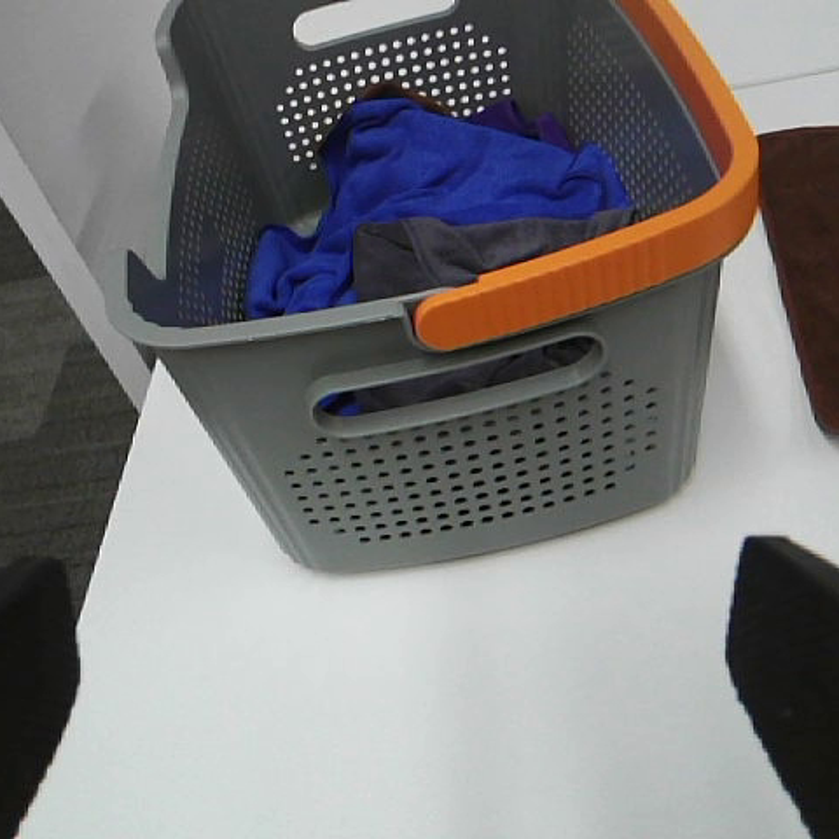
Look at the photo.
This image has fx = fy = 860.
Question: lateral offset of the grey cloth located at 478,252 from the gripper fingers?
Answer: Maybe 5.6 centimeters right.

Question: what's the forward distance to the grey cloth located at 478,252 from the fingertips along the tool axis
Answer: 41.6 centimeters more.

